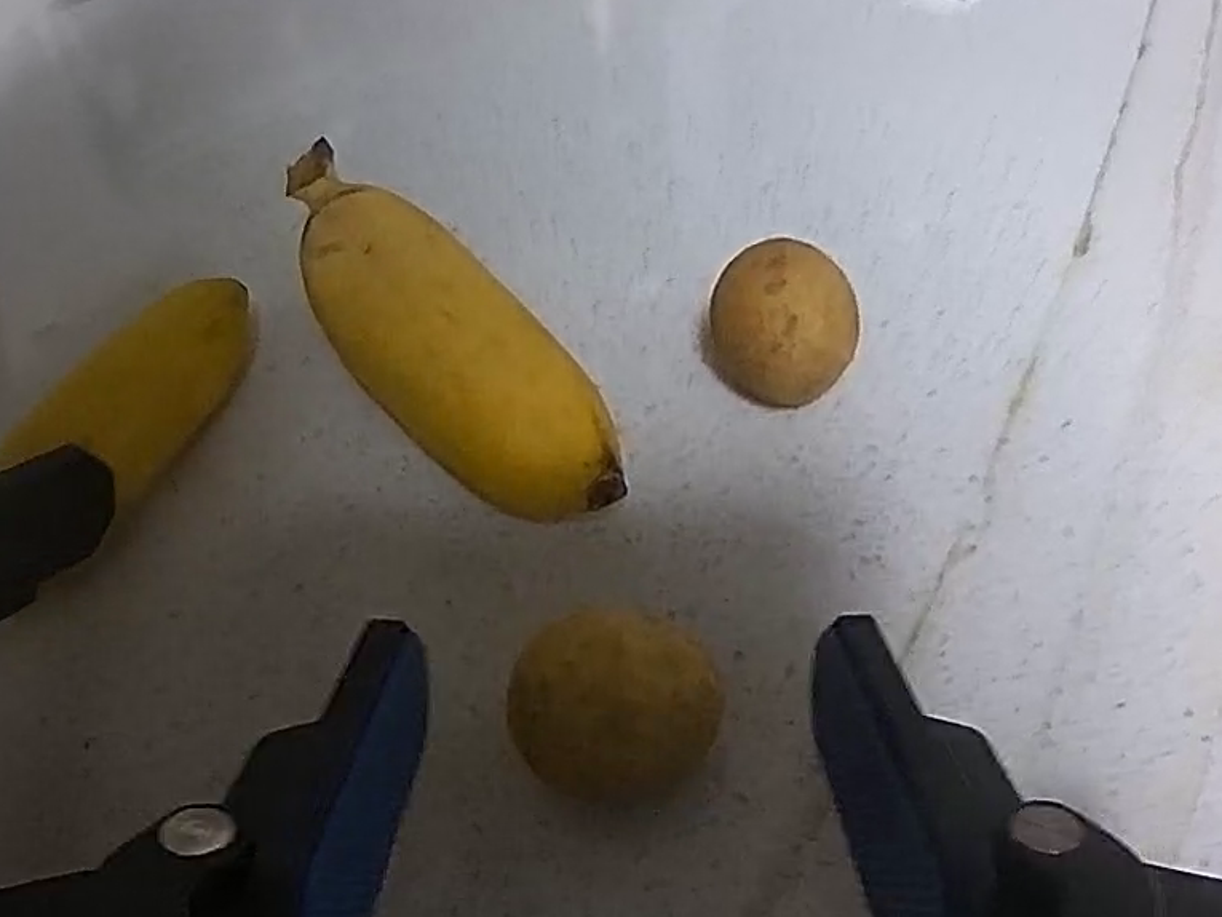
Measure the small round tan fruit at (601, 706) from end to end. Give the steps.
True span ≈ 2.8 cm
Endpoints: (507, 706), (722, 706)
Apparent span = 722 - 507 = 215 px
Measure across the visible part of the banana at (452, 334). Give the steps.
True span ≈ 3.0 cm
Endpoints: (381, 406), (502, 285)
Apparent span = √((502 - 381)² + (406 - 285)²) = 171 px
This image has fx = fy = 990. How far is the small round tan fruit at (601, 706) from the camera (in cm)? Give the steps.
Depth = focal length · true span / apparent span = 990 · 2.8 / 215 = 12.9 cm
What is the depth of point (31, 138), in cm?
29.9
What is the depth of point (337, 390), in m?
0.189
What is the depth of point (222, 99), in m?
0.286
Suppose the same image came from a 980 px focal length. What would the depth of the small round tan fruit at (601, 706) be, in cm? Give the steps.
Depth = focal length · true span / apparent span = 980 · 2.8 / 215 = 12.8 cm
